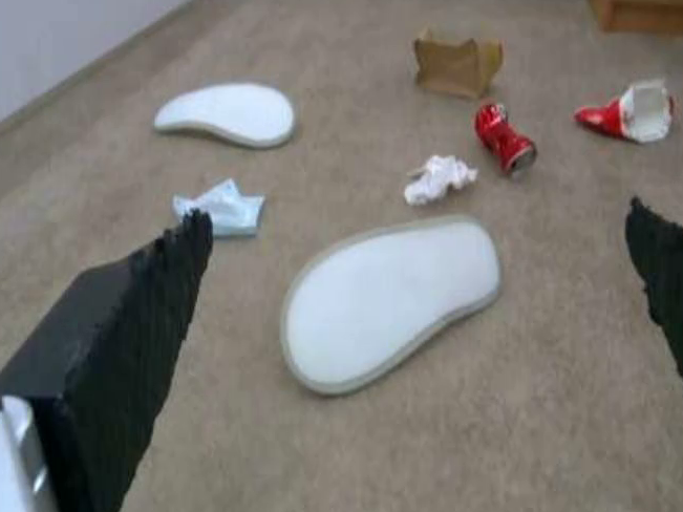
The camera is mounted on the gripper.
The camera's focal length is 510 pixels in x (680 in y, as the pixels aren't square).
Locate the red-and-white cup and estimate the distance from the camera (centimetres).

632,112, 84 cm

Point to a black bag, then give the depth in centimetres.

Not in view.

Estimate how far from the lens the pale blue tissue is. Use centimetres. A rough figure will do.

72 cm.

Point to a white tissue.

439,178

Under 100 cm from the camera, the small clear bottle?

Not in frame.

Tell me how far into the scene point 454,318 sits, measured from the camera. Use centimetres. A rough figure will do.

57 cm.

